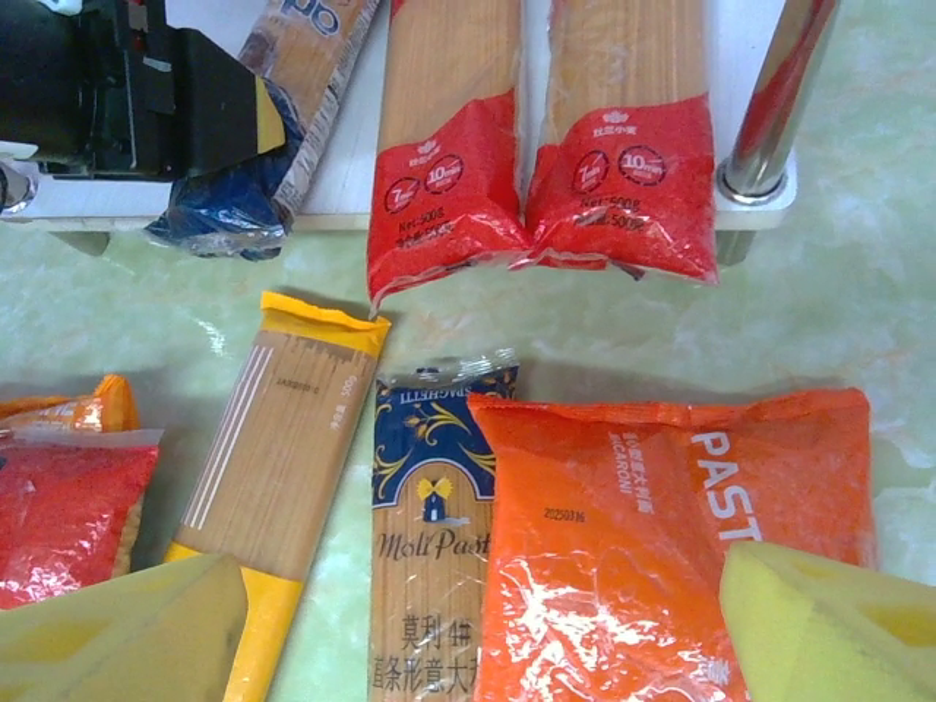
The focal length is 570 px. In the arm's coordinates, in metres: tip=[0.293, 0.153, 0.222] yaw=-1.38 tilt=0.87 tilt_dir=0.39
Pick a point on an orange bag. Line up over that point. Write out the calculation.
Orange bag: pixel (673, 556)
Going straight down, the gripper lands at: (569, 589)
Error right in the image: about 0.041 m
Error up in the image: about 0.011 m
Image right, in the arm's axes = (cos(yaw), sin(yaw)) = (cos(-1.38), sin(-1.38)) = (0.190, -0.982)
Image up, in the arm's axes = (-sin(yaw), cos(yaw)) = (0.982, 0.190)
Move = error right * image right + error up * image up = 0.041 * (0.190, -0.982) + 0.011 * (0.982, 0.190) = (0.019, -0.038) m
Goal = tip + move = (0.293, 0.153) + (0.019, -0.038) = (0.312, 0.115) m
Length of the move = sqrt(0.019^2 + (-0.038)^2) = 0.042 m
Lined up already (within 0.02 m)? 0.042 >= 0.02, so no
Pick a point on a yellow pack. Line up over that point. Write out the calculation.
Yellow pack: pixel (285, 439)
Going straight down, the gripper lands at: (569, 589)
Error right in the image: about -0.154 m
Error up in the image: about 0.083 m
Image right, in the arm's axes = (cos(yaw), sin(yaw)) = (cos(-1.38), sin(-1.38)) = (0.190, -0.982)
Image up, in the arm's axes = (-sin(yaw), cos(yaw)) = (0.982, 0.190)
Move = error right * image right + error up * image up = -0.154 * (0.190, -0.982) + 0.083 * (0.982, 0.190) = (0.052, 0.167) m
Goal = tip + move = (0.293, 0.153) + (0.052, 0.167) = (0.345, 0.320) m
Length of the move = sqrt(0.052^2 + 0.167^2) = 0.175 m
Lined up already (within 0.02 m)? 0.175 >= 0.02, so no
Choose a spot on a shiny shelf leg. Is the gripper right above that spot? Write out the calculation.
Shiny shelf leg: pixel (768, 103)
Going straight down, the gripper lands at: (569, 589)
Error right in the image: about 0.097 m
Error up in the image: about 0.168 m
Image right, in the arm's axes = (cos(yaw), sin(yaw)) = (cos(-1.38), sin(-1.38)) = (0.190, -0.982)
Image up, in the arm's axes = (-sin(yaw), cos(yaw)) = (0.982, 0.190)
Move = error right * image right + error up * image up = 0.097 * (0.190, -0.982) + 0.168 * (0.982, 0.190) = (0.183, -0.063) m
Goal = tip + move = (0.293, 0.153) + (0.183, -0.063) = (0.476, 0.090) m
Length of the move = sqrt(0.183^2 + (-0.063)^2) = 0.194 m
Lined up (within 0.02 m)? 0.194 >= 0.02, so no
